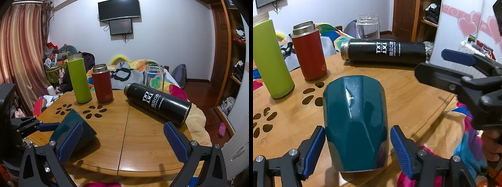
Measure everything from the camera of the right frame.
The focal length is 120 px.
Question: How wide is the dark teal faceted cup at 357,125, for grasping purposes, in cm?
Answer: I'd estimate 5.8 centimetres.

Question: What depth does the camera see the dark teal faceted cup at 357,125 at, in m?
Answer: Depth: 0.096 metres.

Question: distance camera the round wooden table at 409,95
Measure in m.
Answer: About 0.217 metres from the camera.

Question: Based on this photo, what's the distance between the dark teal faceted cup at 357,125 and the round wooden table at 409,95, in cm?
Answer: Somewhere around 15.6 centimetres.

